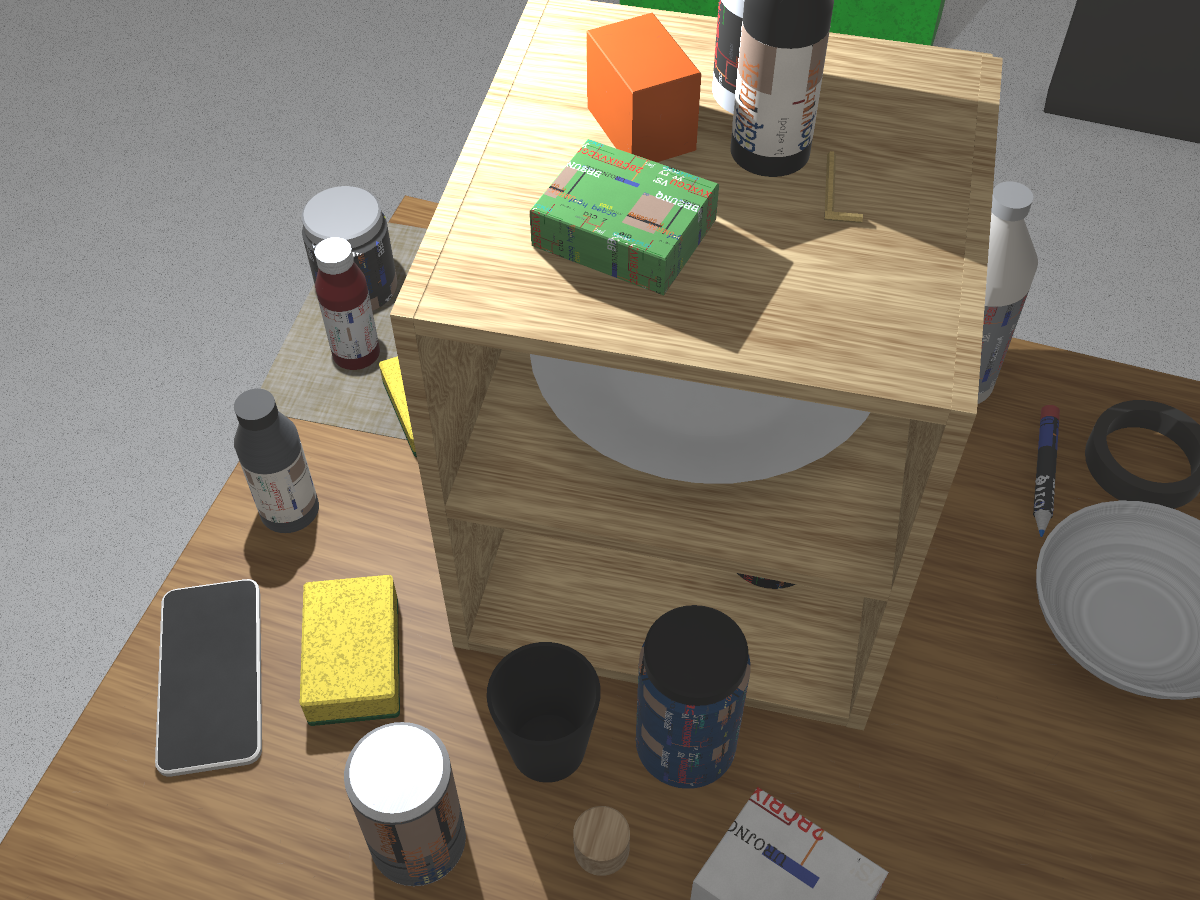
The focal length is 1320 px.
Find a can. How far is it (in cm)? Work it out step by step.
Location: (406, 802)
Opposite edges: (356, 815), (456, 792)
Apparent span = sqrt((456 - 356)^2 + (815 - 792)^2) = 103 px
Actual span: about 6.2 cm
Depth = focal length * actual span / apparent span = 1320 * 6.2 / 103 = 79.5 cm
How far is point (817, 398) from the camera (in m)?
0.69
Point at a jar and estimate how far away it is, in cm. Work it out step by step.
Location: (691, 695)
Opposite edges: (638, 693), (744, 700)
Apparent span = sqrt((744 - 638)^2 + (700 - 693)^2) = 106 px
Actual span: about 6.8 cm
Depth = focal length * actual span / apparent span = 1320 * 6.8 / 106 = 84.7 cm
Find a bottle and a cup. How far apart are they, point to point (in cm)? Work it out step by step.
Bottle: pixel (274, 463), depth: about 99.9 cm
Cup: pixel (544, 708), depth: about 96.3 cm
Gap in the image plane: about 27.2 cm
Depth gap = 99.9 - 96.3 = 3.6 cm
Distance = sqrt(gap in the image plane^2 + depth gap^2) = sqrt(27.2^2 + 3.6^2) = 27.4 cm
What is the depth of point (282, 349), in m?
1.19
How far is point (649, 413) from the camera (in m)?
0.89
